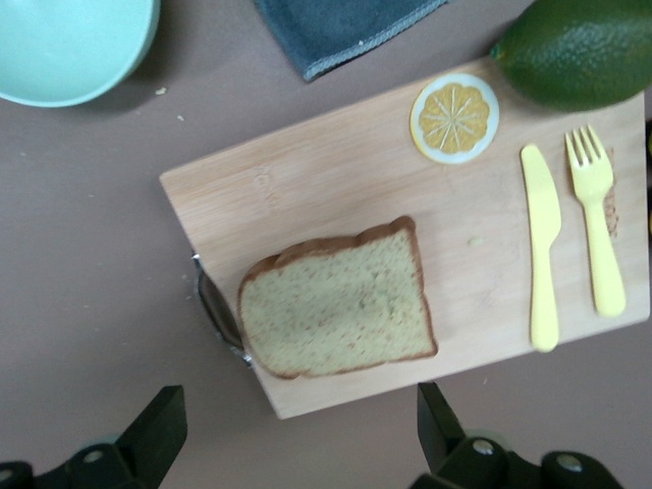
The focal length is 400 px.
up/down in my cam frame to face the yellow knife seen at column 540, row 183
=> up
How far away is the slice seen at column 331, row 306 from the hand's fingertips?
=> 13.7 cm
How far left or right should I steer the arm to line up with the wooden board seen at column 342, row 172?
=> right: 2.2 cm
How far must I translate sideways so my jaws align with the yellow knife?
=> right: 16.4 cm
